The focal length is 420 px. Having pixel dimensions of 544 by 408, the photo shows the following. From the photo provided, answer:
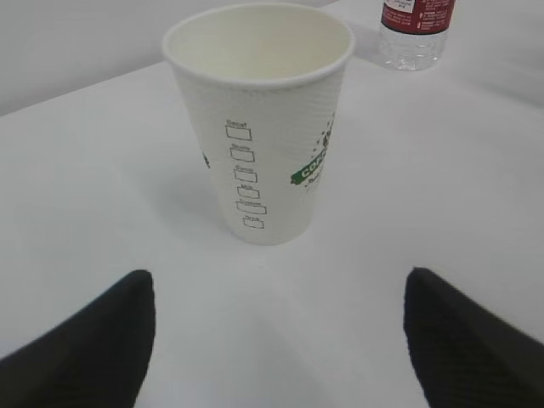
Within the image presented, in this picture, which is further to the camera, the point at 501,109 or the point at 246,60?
the point at 501,109

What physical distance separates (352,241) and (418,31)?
23.0 centimetres

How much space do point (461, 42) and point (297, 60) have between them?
310 mm

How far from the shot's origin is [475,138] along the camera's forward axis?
0.329 m

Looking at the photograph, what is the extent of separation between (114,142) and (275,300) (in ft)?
0.651

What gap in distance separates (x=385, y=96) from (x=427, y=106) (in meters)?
0.037

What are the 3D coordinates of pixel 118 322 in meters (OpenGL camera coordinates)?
(-0.032, -0.028, -0.088)

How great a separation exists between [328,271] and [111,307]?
0.544 feet

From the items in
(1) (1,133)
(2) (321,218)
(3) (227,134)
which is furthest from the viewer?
(1) (1,133)

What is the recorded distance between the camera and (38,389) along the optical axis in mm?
64

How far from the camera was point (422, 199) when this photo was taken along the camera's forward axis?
11.07 inches

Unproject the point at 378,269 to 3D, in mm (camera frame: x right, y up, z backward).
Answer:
(61, -45, -241)

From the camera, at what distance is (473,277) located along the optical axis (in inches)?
9.21

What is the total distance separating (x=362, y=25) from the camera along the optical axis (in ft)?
1.632

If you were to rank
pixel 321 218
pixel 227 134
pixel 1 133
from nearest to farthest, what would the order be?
1. pixel 227 134
2. pixel 321 218
3. pixel 1 133

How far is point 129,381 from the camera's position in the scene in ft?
0.295

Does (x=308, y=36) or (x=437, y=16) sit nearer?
(x=308, y=36)

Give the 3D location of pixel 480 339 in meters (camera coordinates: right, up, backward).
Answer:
(0.038, -0.027, -0.077)

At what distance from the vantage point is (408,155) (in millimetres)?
316

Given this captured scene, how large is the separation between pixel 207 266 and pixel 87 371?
171 mm

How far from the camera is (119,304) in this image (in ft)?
0.301

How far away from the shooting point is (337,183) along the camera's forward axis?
296mm

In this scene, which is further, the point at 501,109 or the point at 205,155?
the point at 501,109
